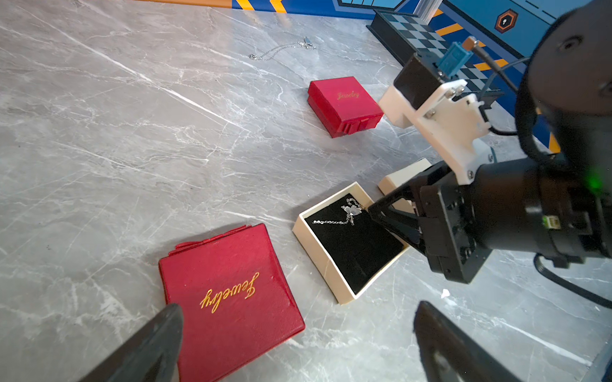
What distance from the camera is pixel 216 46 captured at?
0.387 meters

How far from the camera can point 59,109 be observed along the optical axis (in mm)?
252

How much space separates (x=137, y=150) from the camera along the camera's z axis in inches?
9.94

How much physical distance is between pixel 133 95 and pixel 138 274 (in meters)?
0.216

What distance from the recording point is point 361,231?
0.823 ft

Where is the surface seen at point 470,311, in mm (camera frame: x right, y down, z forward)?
(178, 122, 266)

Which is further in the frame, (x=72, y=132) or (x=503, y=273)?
(x=503, y=273)

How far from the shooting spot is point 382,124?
1.310 ft

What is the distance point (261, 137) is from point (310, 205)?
11.0 cm

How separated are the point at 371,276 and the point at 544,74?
18.0 cm

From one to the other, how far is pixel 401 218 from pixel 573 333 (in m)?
0.260

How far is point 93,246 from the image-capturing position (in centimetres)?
19.8

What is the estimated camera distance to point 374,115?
347mm

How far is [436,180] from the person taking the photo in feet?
0.611

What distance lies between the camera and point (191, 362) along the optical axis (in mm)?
152

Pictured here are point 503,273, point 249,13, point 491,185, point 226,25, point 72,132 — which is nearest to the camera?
point 491,185

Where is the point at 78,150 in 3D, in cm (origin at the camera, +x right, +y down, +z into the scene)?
(-23.3, -3.9, 23.5)

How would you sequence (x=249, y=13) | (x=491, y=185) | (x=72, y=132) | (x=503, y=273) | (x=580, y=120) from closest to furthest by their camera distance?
(x=580, y=120) → (x=491, y=185) → (x=72, y=132) → (x=503, y=273) → (x=249, y=13)

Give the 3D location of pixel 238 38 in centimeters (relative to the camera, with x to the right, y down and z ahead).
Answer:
(-12.3, -26.0, 41.7)

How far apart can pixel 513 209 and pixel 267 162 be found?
232 millimetres

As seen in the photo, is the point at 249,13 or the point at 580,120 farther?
the point at 249,13

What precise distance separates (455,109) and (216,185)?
0.231m
